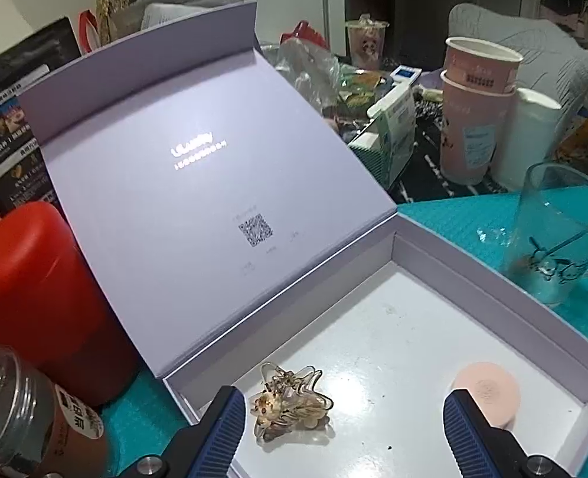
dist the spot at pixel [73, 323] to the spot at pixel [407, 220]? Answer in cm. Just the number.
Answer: 26.3
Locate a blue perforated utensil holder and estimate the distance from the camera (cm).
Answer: Blue perforated utensil holder not visible.
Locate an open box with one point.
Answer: [538, 311]
